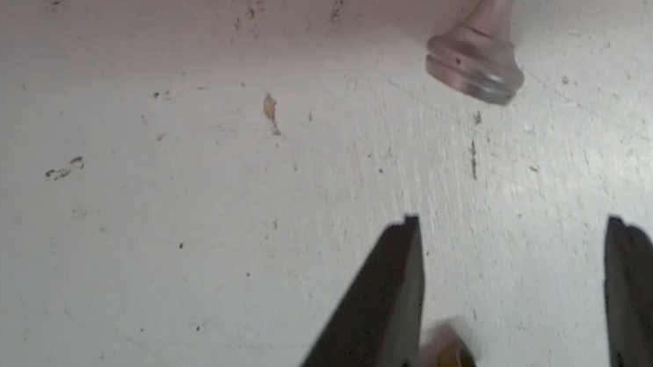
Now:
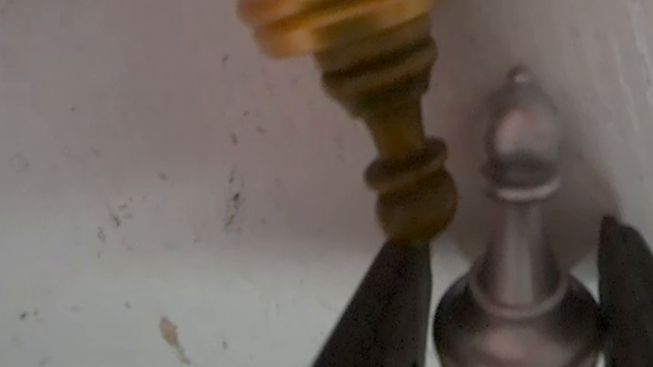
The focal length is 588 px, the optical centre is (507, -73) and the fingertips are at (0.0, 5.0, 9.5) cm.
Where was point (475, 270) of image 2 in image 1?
[468, 11]
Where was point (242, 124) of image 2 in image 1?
out of view
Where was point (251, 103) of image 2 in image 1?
out of view
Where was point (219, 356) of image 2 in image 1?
[303, 128]
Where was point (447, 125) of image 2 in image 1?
out of view
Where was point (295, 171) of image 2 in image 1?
out of view
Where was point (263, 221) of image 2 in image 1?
[359, 14]
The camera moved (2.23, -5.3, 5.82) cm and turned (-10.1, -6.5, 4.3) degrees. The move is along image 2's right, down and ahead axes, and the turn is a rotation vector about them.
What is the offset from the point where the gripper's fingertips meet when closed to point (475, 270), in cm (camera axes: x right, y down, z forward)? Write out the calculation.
Match in image 1: (468, 11)
Lens distortion: small
Corrected for the turn = (468, 11) rotated by (10.1, 6.5, -4.3) degrees = (537, -93)
Disparity in y = -93 − 270 = -363 px
Pixels from centre = -93 − (-73) = -20 px
Depth = (focal length × move down − pixels from centre × move ahead) ÷ disparity = (588 × (-5.3) − (-20) × 5.82) ÷ (-363) = (-3116.4 − (-116.4)) ÷ (-363) = -3000 ÷ (-363) = 8.3 cm
Right of the camera ≈ -0.4 cm
Down from the camera ≈ 4.5 cm
From the fingertips = (right, down, depth) − fingertips = (-0.4, 4.5, 8.3) − (0.0, 5.0, 9.5) = (-0.4, -0.5, -1.2) cm
If I closed now, would that point be between the fingertips? maybe
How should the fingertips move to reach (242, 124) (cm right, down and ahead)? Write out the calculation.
Match in image 1: out of view, so can't triangulate
Depth by eye ≈ 9.9 cm
Right of the camera ≈ -4.5 cm
Down from the camera ≈ 3.1 cm
From the fingertips = (right, down, depth) − fingertips = (-4.5, 3.1, 9.9) − (0.0, 5.0, 9.5) = (-4.5, -1.9, 0.4) cm
If I closed now, would that point be between the fingertips? maybe
